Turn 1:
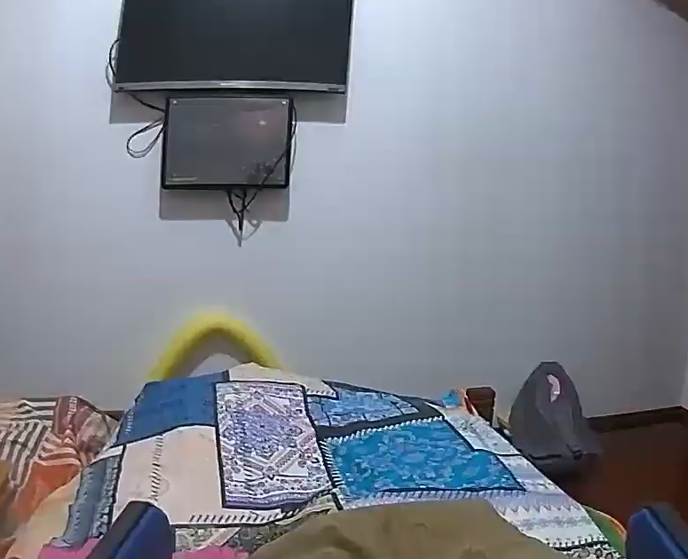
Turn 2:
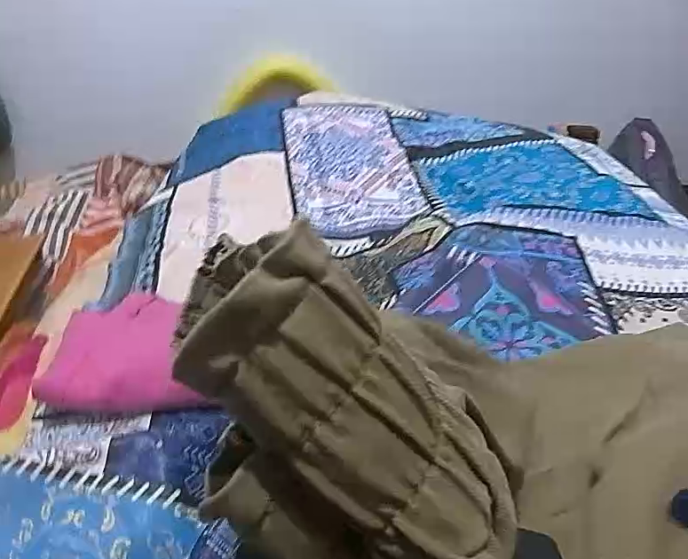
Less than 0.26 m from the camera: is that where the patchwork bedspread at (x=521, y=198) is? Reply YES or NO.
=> NO
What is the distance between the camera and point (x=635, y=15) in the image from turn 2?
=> About 1.51 m.
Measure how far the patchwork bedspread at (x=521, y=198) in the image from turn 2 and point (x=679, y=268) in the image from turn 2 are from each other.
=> Roughly 0.19 m.
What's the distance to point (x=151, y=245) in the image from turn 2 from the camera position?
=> Its depth is about 0.65 m.
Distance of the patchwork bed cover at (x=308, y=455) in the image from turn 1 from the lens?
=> 0.83 m.
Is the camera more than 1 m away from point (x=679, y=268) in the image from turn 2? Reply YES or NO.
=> NO
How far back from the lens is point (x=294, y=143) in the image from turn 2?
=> Roughly 0.77 m from the viewpoint.
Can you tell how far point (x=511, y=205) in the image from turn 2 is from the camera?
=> Approximately 0.53 m.
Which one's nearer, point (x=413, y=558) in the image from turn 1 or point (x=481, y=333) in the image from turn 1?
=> It's point (x=413, y=558) in the image from turn 1.
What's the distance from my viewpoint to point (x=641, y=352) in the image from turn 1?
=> Close to 2.14 m.
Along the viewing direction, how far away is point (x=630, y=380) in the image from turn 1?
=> Around 2.15 m.
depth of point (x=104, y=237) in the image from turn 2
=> 0.91 m from the camera.
